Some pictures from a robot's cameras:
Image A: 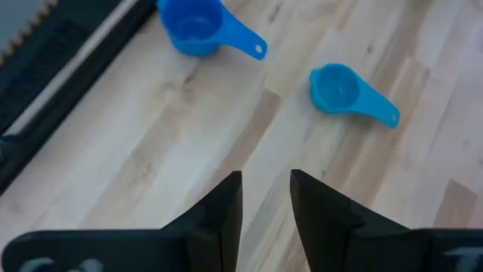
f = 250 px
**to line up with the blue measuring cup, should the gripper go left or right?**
Right

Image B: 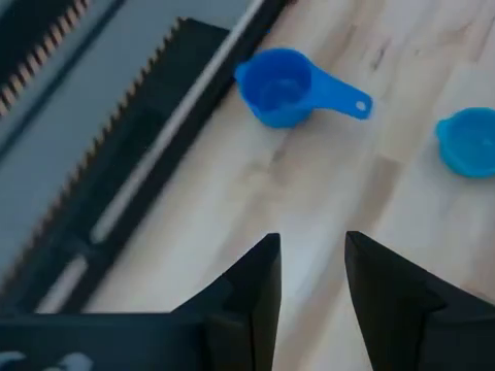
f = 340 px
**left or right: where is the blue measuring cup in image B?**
Right

